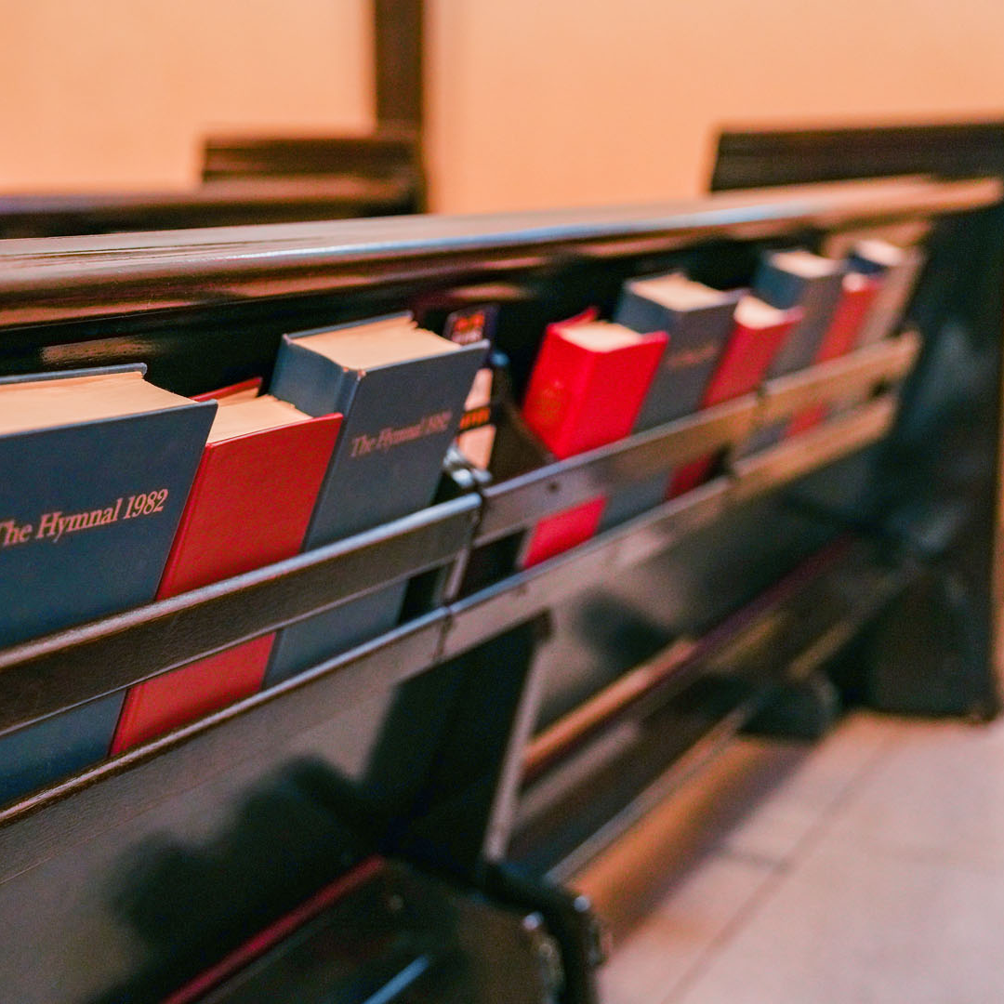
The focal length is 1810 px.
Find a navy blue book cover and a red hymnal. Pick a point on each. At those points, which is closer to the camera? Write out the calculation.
Navy blue book cover: pixel (9, 569), depth ≈ 78.9 cm
Red hymnal: pixel (231, 544), depth ≈ 91.5 cm
Comparison: 78.9 < 91.5
Closer to the camera: navy blue book cover
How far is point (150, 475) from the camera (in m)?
0.82
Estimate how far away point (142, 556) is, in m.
0.85
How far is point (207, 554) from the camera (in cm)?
90.5
